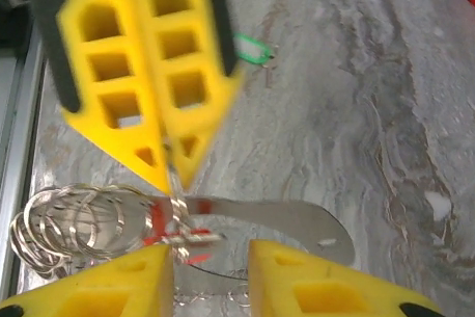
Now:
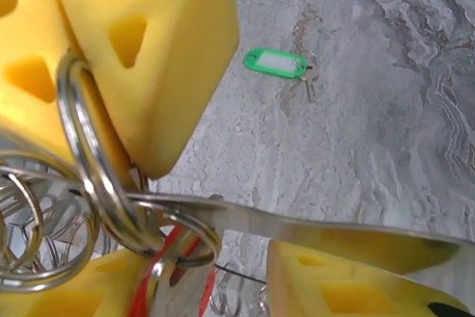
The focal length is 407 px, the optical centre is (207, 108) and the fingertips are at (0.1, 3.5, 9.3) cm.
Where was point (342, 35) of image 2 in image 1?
[303, 32]
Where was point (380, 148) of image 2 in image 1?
[313, 134]
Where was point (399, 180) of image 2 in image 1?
[322, 161]
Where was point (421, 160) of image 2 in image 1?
[341, 148]
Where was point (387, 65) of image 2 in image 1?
[333, 66]
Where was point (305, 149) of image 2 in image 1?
[256, 126]
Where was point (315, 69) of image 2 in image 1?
[276, 59]
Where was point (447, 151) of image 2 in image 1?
[361, 144]
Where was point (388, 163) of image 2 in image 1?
[317, 147]
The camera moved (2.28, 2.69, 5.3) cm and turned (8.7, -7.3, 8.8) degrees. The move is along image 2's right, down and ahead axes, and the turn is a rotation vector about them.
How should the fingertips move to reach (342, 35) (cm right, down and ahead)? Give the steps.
Match in image 1: (303, 32)
Lens distortion: small
With the camera's turn undone = (303, 32) rotated by (-8.7, 7.3, -8.8) degrees = (349, 75)
Disparity in y = 75 - 35 = 40 px
Pixels from centre = 75 - 108 = -33 px
Depth = (focal length * move down - pixels from centre * move ahead) / disparity = (407 * 2.69 - (-33) * 5.3) / 40 = (1094.83 - (-174.9)) / 40 = 1269.73 / 40 = 31.7 cm
Right of the camera = (x - centre x) * depth / focal length = (342 - 207) * 31.7 / 407 = 10.5 cm
Down from the camera = (y - centre y) * depth / focal length = (35 - 108) * 31.7 / 407 = -5.7 cm
Offset = (right, down, depth) - fingertips = (10.5, -5.7, 31.7) - (0.1, 3.5, 9.3) = (10.4, -9.2, 22.4) cm
Between the fingers? no
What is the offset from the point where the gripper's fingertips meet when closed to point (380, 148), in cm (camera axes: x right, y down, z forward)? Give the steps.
Match in image 1: (313, 134)
Lens distortion: small
With the camera's turn undone = (313, 134) rotated by (-8.7, 7.3, -8.8) degrees = (381, 178)
Disparity in y = 178 - 148 = 30 px
Pixels from centre = 178 - 108 = 70 px
Depth = (focal length * move down - pixels from centre * move ahead) / disparity = (407 * 2.69 - 70 * 5.3) / 30 = (1094.83 - 371) / 30 = 723.83 / 30 = 24.1 cm
Right of the camera = (x - centre x) * depth / focal length = (380 - 207) * 24.1 / 407 = 10.2 cm
Down from the camera = (y - centre y) * depth / focal length = (148 - 108) * 24.1 / 407 = 2.4 cm
Offset = (right, down, depth) - fingertips = (10.2, 2.4, 24.1) - (0.1, 3.5, 9.3) = (10.1, -1.1, 14.8) cm
Between the fingers? no
